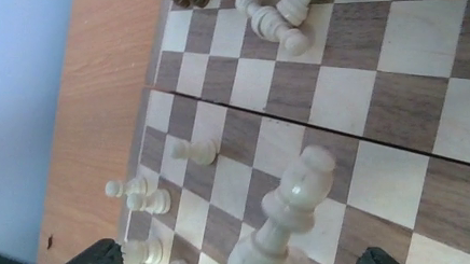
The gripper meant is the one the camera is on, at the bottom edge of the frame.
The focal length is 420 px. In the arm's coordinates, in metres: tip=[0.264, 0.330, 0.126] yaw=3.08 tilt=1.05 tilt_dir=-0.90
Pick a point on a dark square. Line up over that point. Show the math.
Dark square: at (406, 102)
Spot straight below the gripper: (432, 240)
Gap right in the image ~ -0.004 m
Gap up in the image ~ 0.052 m
Image right, in the arm's axes = (cos(yaw), sin(yaw)) = (cos(3.08), sin(3.08)) = (-0.998, 0.062)
Image up, in the arm's axes = (-sin(yaw), cos(yaw)) = (-0.062, -0.998)
Move = gap right * image right + gap up * image up = -0.004 * (-0.998, 0.062) + 0.052 * (-0.062, -0.998) = (0.001, -0.052) m
New position = tip + move = (0.264, 0.330) + (0.001, -0.052) = (0.265, 0.278) m
Distance to move = sqrt(0.001**2 + (-0.052)**2) = 0.052 m
Lined up already (within 0.02 m)? 0.052 >= 0.02, so no
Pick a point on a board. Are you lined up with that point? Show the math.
Board: at (459, 68)
Spot straight below the gripper: (432, 240)
Gap right in the image ~ 0.016 m
Gap up in the image ~ 0.060 m
Image right, in the arm's axes = (cos(yaw), sin(yaw)) = (cos(3.08), sin(3.08)) = (-0.998, 0.062)
Image up, in the arm's axes = (-sin(yaw), cos(yaw)) = (-0.062, -0.998)
Move = gap right * image right + gap up * image up = 0.016 * (-0.998, 0.062) + 0.060 * (-0.062, -0.998) = (-0.020, -0.059) m
New position = tip + move = (0.264, 0.330) + (-0.020, -0.059) = (0.244, 0.271) m
Distance to move = sqrt((-0.020)**2 + (-0.059)**2) = 0.062 m
Lined up (within 0.02 m)? 0.062 >= 0.02, so no
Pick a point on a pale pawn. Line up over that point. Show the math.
Pale pawn: at (267, 23)
Spot straight below the gripper: (432, 240)
Gap right in the image ~ -0.063 m
Gap up in the image ~ 0.101 m
Image right, in the arm's axes = (cos(yaw), sin(yaw)) = (cos(3.08), sin(3.08)) = (-0.998, 0.062)
Image up, in the arm's axes = (-sin(yaw), cos(yaw)) = (-0.062, -0.998)
Move = gap right * image right + gap up * image up = -0.063 * (-0.998, 0.062) + 0.101 * (-0.062, -0.998) = (0.057, -0.105) m
New position = tip + move = (0.264, 0.330) + (0.057, -0.105) = (0.321, 0.225) m
Distance to move = sqrt(0.057**2 + (-0.105)**2) = 0.119 m
Lined up already (within 0.02 m)? 0.119 >= 0.02, so no
